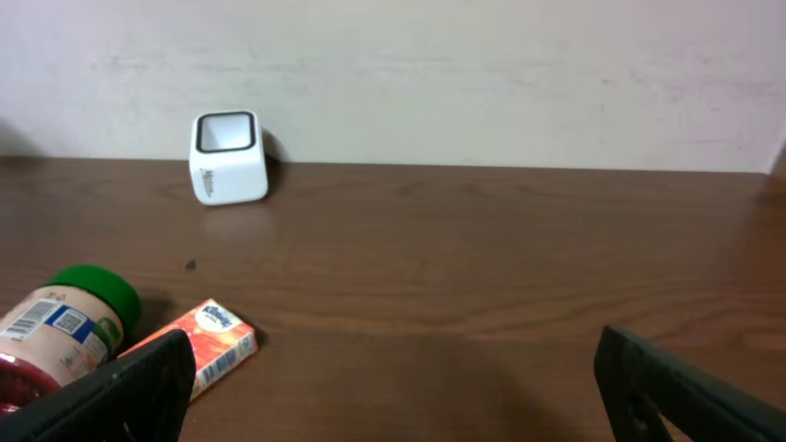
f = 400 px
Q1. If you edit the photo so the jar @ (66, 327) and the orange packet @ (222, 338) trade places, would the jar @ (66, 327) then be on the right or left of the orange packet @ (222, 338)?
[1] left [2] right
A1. [2] right

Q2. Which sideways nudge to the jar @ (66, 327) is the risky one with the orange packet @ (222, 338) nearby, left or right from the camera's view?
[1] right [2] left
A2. [1] right

